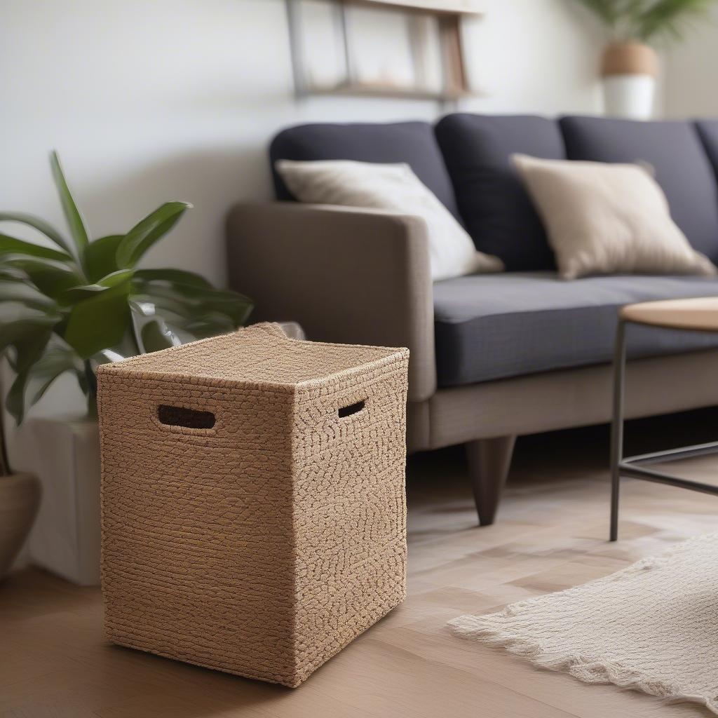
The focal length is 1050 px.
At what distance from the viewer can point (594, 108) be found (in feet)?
12.7

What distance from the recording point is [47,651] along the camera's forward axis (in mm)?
1702

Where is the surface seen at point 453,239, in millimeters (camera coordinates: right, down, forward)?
(249, -316, 2771)

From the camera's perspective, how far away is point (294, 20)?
2.90m

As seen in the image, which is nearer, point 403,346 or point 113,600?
point 113,600

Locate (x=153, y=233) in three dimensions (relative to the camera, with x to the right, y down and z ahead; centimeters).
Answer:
(-41, -25, 209)

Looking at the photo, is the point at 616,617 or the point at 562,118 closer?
the point at 616,617

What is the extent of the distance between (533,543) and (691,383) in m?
0.72

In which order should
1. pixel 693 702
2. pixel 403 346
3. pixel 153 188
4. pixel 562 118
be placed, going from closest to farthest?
pixel 693 702 < pixel 403 346 < pixel 153 188 < pixel 562 118

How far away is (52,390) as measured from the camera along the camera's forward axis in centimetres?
244

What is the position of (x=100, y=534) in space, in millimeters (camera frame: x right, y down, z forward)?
(-500, 340, 2029)

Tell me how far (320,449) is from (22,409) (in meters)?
0.74

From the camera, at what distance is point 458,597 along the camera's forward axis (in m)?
1.89

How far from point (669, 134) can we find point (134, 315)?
2123 mm

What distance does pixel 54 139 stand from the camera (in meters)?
2.41

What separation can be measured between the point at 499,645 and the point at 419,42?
7.07 feet

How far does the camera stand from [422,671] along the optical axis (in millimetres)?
1592

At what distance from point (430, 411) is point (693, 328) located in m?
0.57

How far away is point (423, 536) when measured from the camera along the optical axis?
7.40 feet

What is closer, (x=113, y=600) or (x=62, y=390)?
(x=113, y=600)

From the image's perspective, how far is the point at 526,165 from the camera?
300 cm

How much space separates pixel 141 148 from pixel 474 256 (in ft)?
3.04

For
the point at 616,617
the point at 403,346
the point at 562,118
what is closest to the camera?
the point at 616,617
